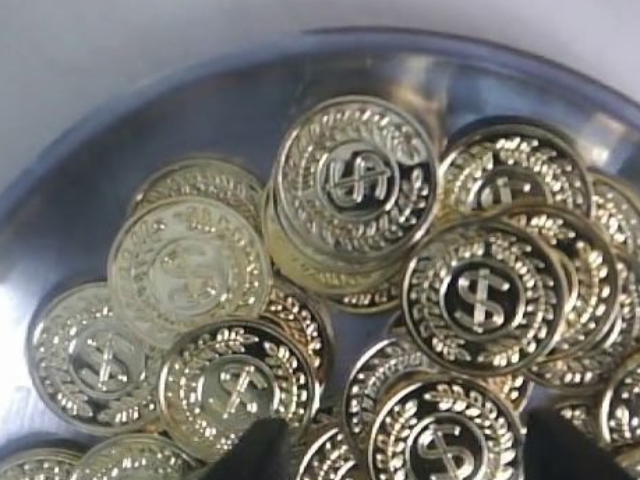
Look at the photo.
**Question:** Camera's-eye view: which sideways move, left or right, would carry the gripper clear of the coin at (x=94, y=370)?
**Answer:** Right.

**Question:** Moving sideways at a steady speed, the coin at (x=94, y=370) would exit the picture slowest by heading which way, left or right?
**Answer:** Right.

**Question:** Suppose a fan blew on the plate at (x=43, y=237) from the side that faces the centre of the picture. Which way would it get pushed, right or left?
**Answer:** Left.

